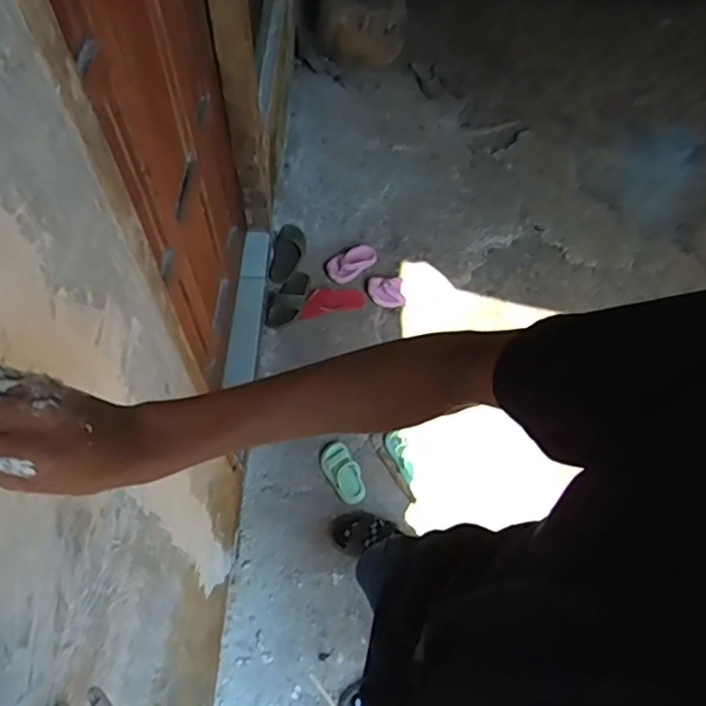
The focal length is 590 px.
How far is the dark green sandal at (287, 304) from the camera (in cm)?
181.6
